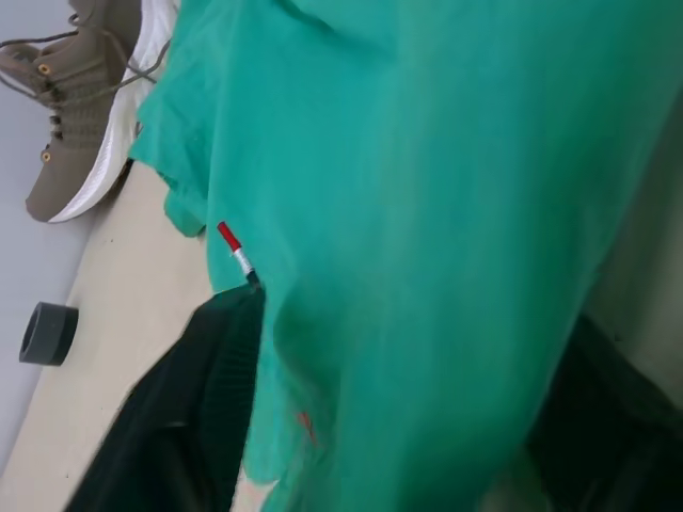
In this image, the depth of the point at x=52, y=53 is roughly 40 cm.
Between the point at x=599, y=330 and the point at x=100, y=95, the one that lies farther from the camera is the point at x=100, y=95.
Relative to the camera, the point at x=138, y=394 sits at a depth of 7 cm.
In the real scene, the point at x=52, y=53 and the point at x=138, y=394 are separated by 47 cm, point to point.
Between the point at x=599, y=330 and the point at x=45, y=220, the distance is 54 cm.
